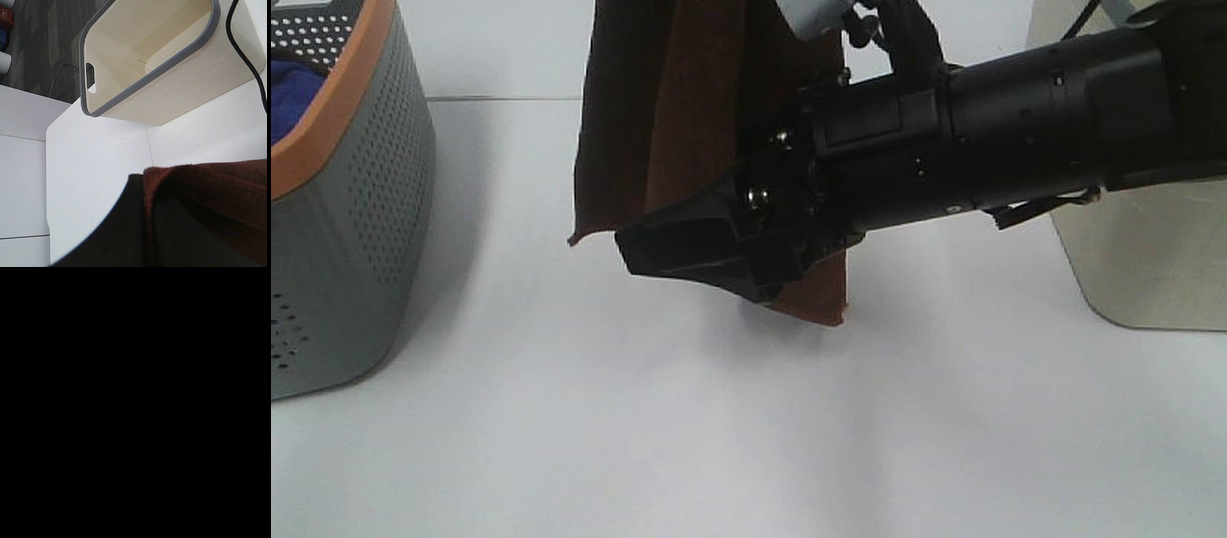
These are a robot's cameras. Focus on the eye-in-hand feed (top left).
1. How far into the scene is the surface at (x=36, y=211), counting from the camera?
Depth: 107.1 centimetres.
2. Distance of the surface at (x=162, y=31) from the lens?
It's roughly 68.4 centimetres from the lens.
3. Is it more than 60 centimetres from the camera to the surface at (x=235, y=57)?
No.
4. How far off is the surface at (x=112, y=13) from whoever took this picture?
The depth is 62.3 centimetres.
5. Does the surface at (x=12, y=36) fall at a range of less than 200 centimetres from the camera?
No.
